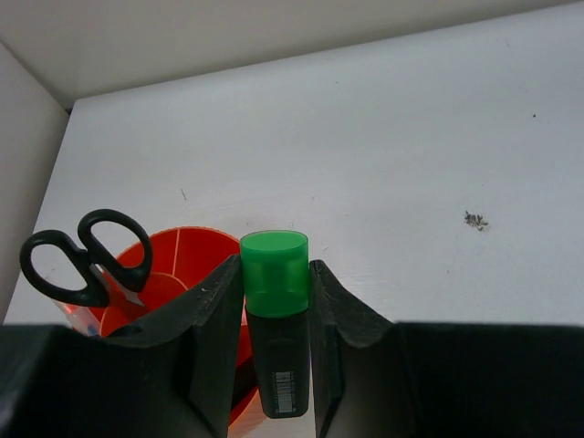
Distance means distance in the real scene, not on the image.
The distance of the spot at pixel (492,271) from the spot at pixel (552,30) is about 29.7cm.
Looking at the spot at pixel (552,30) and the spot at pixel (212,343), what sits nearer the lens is the spot at pixel (212,343).
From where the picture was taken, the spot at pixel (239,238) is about 35.8cm away.
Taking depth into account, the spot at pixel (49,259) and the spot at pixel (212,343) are 39.8cm apart.
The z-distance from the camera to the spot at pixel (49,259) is 39.8cm.
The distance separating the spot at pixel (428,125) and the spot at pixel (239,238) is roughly 22.7cm.
